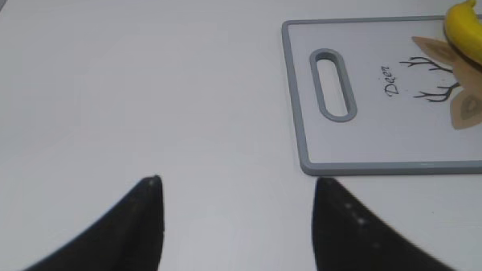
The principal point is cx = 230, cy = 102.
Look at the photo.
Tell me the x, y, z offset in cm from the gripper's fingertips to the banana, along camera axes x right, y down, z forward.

(26.6, -11.3, 33.6)

